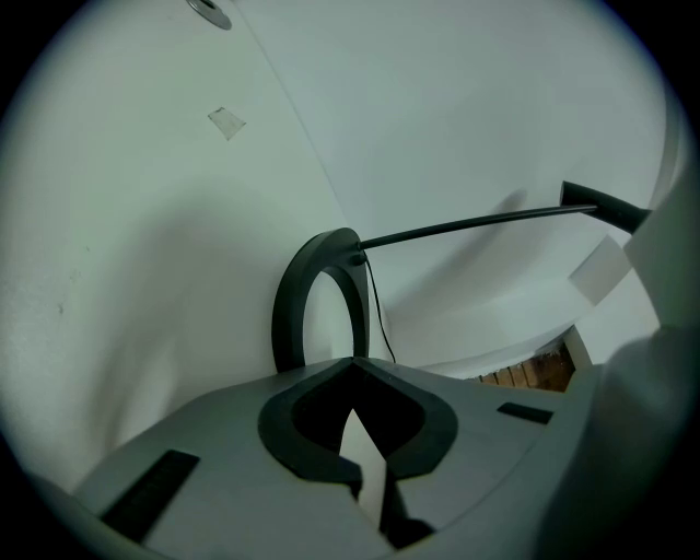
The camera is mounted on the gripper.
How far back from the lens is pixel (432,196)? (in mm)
221mm
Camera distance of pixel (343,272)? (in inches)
6.3in
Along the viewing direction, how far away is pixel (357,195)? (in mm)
231mm
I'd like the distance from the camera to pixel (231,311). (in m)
0.065m
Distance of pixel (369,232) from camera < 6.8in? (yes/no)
no
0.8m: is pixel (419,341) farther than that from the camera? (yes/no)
no
